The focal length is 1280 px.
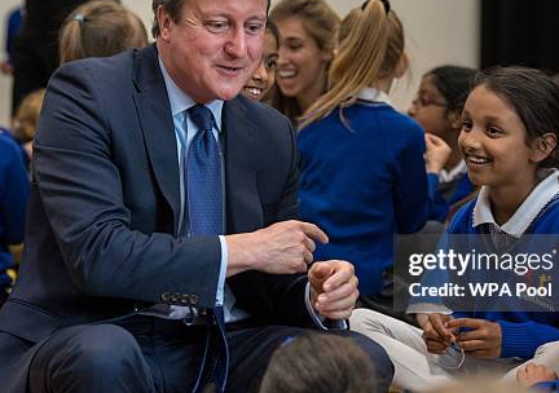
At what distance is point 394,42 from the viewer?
3934 millimetres

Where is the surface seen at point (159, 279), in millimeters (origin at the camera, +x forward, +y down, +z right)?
(2299, 149, -213)

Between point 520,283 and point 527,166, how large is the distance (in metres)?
0.31

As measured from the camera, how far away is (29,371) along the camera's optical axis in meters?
2.32

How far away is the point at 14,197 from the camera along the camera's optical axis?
3.99 metres

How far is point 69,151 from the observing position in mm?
2377

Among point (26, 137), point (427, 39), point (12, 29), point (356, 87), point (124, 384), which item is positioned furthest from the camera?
point (427, 39)

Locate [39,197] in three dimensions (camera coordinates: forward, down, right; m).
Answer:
(2.48, 0.00, -0.46)

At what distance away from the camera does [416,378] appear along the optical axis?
3020 millimetres

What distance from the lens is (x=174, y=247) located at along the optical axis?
232cm

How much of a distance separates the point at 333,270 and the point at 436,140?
6.70ft

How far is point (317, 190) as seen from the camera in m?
3.80

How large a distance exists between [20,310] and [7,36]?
3769 mm

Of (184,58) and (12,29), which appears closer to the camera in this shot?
(184,58)

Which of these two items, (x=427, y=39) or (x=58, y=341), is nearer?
(x=58, y=341)

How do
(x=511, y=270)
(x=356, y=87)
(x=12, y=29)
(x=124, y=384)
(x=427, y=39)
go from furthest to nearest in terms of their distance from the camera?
(x=427, y=39), (x=12, y=29), (x=356, y=87), (x=511, y=270), (x=124, y=384)

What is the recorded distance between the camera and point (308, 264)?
259 cm

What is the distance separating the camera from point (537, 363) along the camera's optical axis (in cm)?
268

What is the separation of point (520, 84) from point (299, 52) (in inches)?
46.1

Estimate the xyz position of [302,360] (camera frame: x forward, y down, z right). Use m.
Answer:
(1.82, 0.23, 0.03)

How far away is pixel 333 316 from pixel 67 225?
1.75 feet

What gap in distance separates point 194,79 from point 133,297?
0.47 metres
